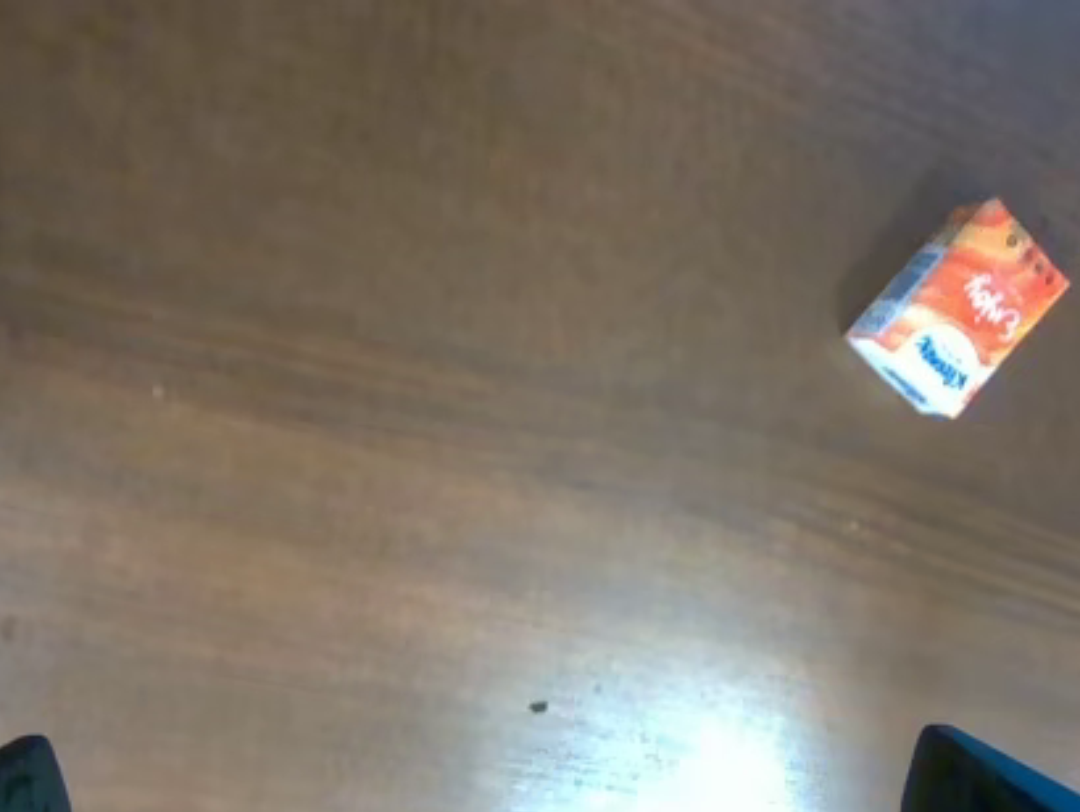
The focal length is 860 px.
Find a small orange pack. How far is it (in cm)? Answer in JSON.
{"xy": [978, 286], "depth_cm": 34.5}
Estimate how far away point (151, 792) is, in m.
0.348
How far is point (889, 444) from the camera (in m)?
0.387
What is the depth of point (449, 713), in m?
0.368
